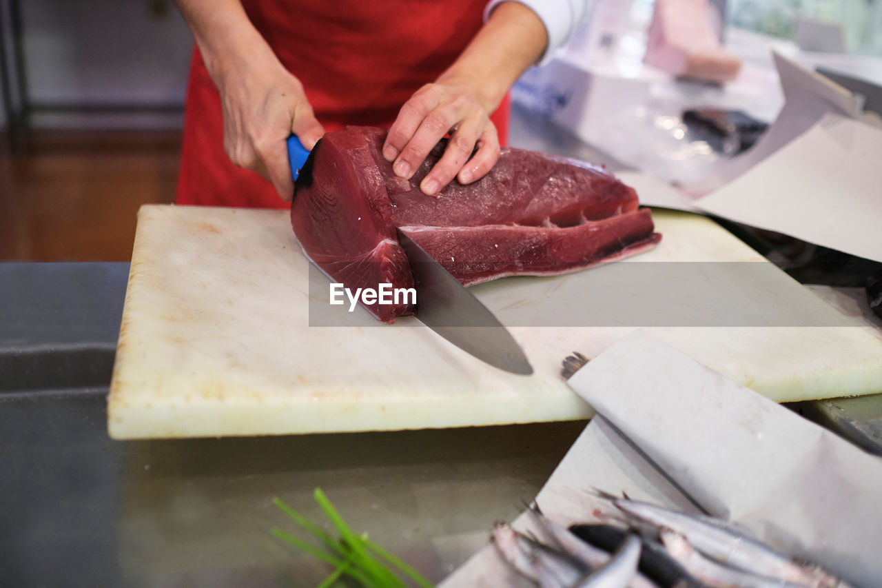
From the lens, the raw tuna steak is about 748 millimetres away.
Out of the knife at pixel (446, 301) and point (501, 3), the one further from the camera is point (501, 3).
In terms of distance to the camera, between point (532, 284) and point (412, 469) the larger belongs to point (532, 284).
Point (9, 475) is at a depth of 575 millimetres.
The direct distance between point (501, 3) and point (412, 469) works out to 521 millimetres.
